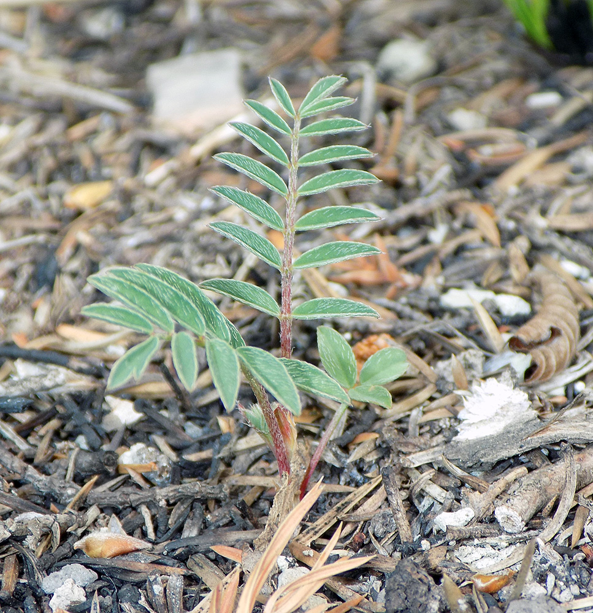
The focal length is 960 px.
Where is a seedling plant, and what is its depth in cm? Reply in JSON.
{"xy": [218, 333], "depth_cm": 20.2}
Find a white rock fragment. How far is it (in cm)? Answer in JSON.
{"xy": [195, 91], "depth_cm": 36.2}
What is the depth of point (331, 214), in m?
0.21
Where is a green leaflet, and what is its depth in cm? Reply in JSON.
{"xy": [332, 309], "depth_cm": 21.1}
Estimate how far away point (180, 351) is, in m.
0.18
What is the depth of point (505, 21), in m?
0.39
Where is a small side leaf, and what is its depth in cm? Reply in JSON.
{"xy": [198, 303], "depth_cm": 20.2}
